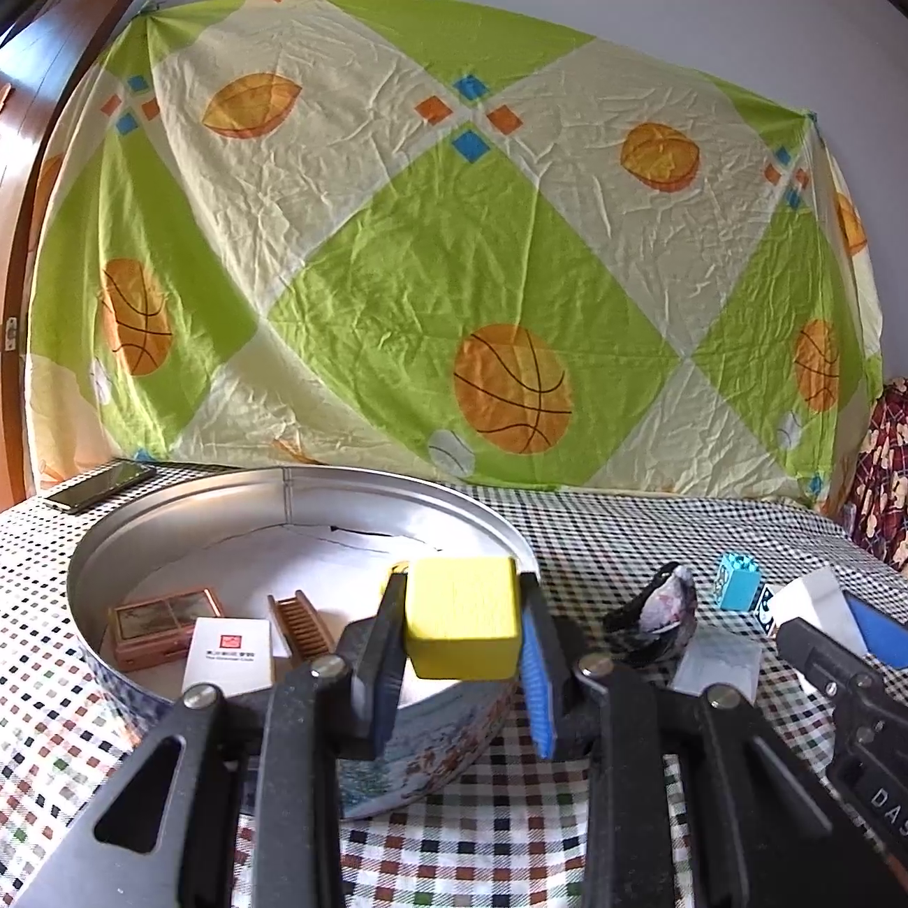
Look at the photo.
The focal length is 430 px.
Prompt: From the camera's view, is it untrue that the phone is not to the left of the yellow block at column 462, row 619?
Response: yes

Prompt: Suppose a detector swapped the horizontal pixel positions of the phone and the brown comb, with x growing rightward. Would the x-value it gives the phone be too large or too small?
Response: too large

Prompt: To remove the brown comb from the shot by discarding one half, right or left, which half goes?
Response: left

